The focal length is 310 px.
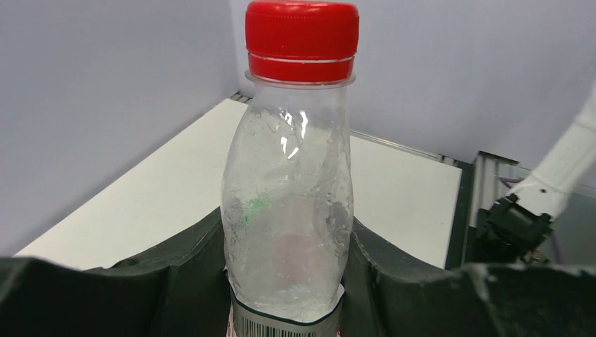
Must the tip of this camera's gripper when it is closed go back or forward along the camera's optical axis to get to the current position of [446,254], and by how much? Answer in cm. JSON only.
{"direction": "forward", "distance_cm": 41.5}

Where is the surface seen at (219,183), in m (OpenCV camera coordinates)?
(-0.173, 0.025, 0.688)

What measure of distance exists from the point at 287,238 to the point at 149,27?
71.0 centimetres

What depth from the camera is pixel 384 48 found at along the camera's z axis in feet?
2.38

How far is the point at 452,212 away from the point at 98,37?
775 mm

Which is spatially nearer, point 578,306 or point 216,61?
point 578,306

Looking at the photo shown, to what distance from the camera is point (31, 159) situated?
525 millimetres

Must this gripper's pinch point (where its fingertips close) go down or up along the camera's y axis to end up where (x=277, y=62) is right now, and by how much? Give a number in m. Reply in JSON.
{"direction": "up", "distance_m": 0.045}

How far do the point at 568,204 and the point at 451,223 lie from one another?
0.28 metres

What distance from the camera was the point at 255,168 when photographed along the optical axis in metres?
0.09

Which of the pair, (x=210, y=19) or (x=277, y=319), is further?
(x=210, y=19)

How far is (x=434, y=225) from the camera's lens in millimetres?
613

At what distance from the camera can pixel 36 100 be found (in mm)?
500

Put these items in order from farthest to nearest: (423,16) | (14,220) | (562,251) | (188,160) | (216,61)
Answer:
(216,61)
(188,160)
(423,16)
(562,251)
(14,220)

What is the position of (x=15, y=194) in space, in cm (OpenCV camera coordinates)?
(-48.7, 3.9, 52.2)

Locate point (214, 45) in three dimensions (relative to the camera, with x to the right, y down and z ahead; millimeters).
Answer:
(-227, -351, 841)

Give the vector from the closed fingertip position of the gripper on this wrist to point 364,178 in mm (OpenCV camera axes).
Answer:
(163, -2, 558)

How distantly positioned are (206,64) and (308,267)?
850mm

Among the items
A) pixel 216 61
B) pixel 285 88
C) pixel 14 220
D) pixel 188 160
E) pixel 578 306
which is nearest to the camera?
pixel 578 306

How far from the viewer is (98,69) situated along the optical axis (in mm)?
575

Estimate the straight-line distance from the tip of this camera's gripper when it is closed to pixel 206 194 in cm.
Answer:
54.8

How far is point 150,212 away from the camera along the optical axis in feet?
2.04

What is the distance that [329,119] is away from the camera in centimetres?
8.9

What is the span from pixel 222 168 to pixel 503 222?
1.862ft

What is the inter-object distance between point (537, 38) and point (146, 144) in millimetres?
870

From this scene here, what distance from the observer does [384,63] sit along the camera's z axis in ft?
2.44

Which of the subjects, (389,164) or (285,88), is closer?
(285,88)
